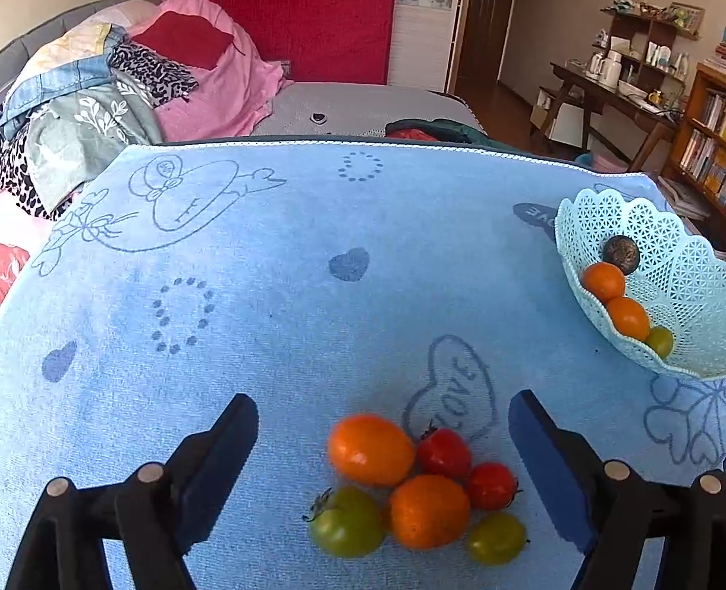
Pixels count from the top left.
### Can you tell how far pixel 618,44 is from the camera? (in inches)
About 63.2 inches

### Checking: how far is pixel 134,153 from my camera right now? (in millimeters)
About 403 millimeters

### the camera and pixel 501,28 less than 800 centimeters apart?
Yes

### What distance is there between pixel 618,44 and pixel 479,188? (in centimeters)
About 258.7 centimeters

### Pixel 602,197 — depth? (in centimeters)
About 29.7 centimeters

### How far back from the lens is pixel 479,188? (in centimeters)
About 38.5 centimeters

